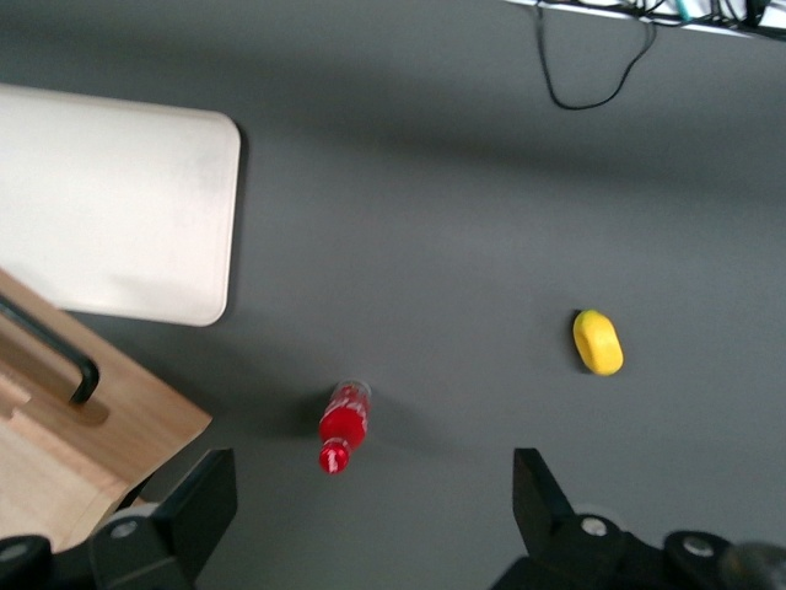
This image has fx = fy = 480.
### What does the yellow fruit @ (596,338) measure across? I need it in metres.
0.051 m.

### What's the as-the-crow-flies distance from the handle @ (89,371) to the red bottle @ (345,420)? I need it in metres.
0.249 m.

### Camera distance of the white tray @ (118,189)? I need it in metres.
0.606 m.

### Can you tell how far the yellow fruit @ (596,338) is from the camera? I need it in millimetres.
584 mm.

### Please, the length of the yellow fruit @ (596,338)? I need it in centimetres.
8.6 cm.

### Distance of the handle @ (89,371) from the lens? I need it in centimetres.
35.6 cm.

